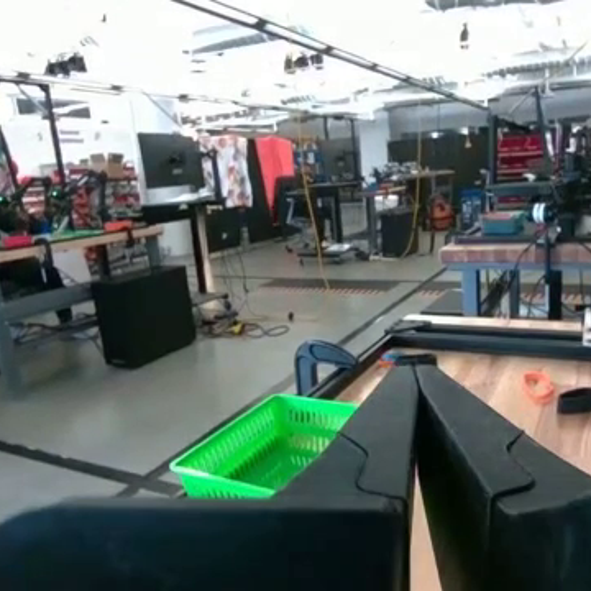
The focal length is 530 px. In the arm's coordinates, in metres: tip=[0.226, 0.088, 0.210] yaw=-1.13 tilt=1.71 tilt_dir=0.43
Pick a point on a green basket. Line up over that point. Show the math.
Green basket: at (247, 460)
Spot straight below the gripper: below the image
Offset right in the image ≈ -0.143 m
Offset up in the image ≈ 0.351 m
Image right, in the arm's axes = (cos(yaw), sin(yaw)) = (cos(-1.13), sin(-1.13)) = (0.427, -0.904)
Image up, in the arm's axes = (-sin(yaw), cos(yaw)) = (0.904, 0.427)
Move = offset right × image right + offset up × image up = -0.143 × (0.427, -0.904) + 0.351 × (0.904, 0.427) = (0.256, 0.279) m
Target = tip + move = (0.226, 0.088) + (0.256, 0.279) = (0.482, 0.367) m
Length of the move = √(0.256² + 0.279²) = 0.379 m
Lined up before the move (within 0.02 m)? 0.379 ≥ 0.02, so no
